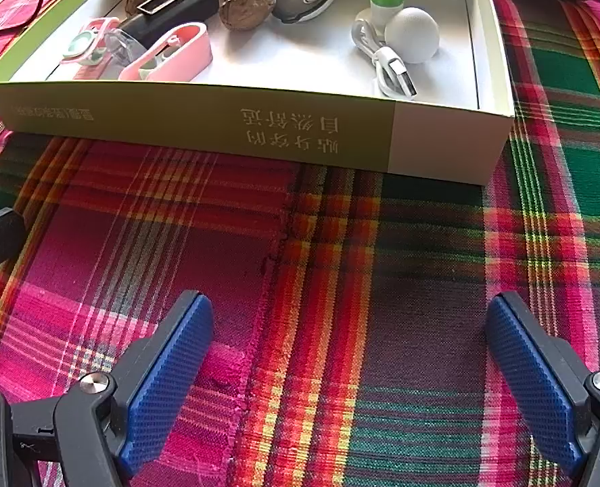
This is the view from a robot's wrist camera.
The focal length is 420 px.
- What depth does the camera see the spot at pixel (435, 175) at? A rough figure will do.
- Estimated at 14 centimeters.
